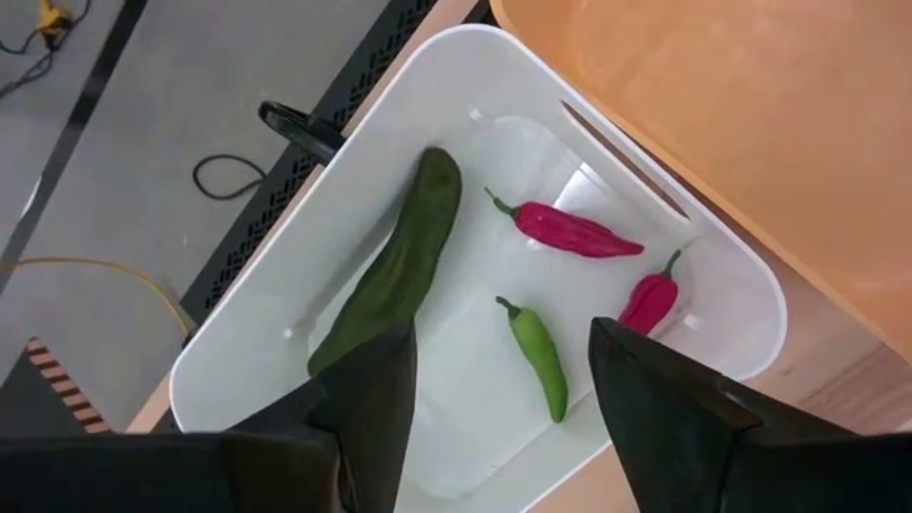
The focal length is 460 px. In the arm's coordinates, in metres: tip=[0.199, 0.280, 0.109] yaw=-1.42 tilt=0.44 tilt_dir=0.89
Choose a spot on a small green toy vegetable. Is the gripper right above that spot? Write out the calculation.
Small green toy vegetable: at (530, 332)
Spot straight below the gripper: (556, 296)
Gap right in the image ≈ -0.009 m
Gap up in the image ≈ -0.016 m
Image right, in the arm's axes = (cos(yaw), sin(yaw)) = (cos(-1.42), sin(-1.42)) = (0.150, -0.989)
Image up, in the arm's axes = (-sin(yaw), cos(yaw)) = (0.989, 0.150)
Move = gap right × image right + gap up × image up = -0.009 × (0.150, -0.989) + (-0.016) × (0.989, 0.150) = (-0.017, 0.007) m
Goal = tip + move = (0.199, 0.280) + (-0.017, 0.007) = (0.182, 0.287) m
Distance to move = √((-0.017)² + 0.007²) = 0.018 m
Lined up (within 0.02 m)? 0.018 < 0.02, so yes
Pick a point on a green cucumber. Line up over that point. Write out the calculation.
Green cucumber: at (381, 305)
Spot straight below the gripper: (556, 296)
Gap right in the image ≈ -0.072 m
Gap up in the image ≈ -0.003 m
Image right, in the arm's axes = (cos(yaw), sin(yaw)) = (cos(-1.42), sin(-1.42)) = (0.150, -0.989)
Image up, in the arm's axes = (-sin(yaw), cos(yaw)) = (0.989, 0.150)
Move = gap right × image right + gap up × image up = -0.072 × (0.150, -0.989) + (-0.003) × (0.989, 0.150) = (-0.014, 0.071) m
Goal = tip + move = (0.199, 0.280) + (-0.014, 0.071) = (0.185, 0.351) m
Distance to move = √((-0.014)² + 0.071²) = 0.072 m
Lined up already (within 0.02 m)? 0.072 ≥ 0.02, so no
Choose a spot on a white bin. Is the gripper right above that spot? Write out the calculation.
White bin: at (473, 100)
Spot straight below the gripper: (556, 296)
Gap right in the image ≈ -0.028 m
Gap up in the image ≈ 0.081 m
Image right, in the arm's axes = (cos(yaw), sin(yaw)) = (cos(-1.42), sin(-1.42)) = (0.150, -0.989)
Image up, in the arm's axes = (-sin(yaw), cos(yaw)) = (0.989, 0.150)
Move = gap right × image right + gap up × image up = -0.028 × (0.150, -0.989) + 0.081 × (0.989, 0.150) = (0.076, 0.040) m
Goal = tip + move = (0.199, 0.280) + (0.076, 0.040) = (0.275, 0.320) m
Distance to move = √(0.076² + 0.040²) = 0.086 m
Lined up (within 0.02 m)? 0.086 ≥ 0.02, so no
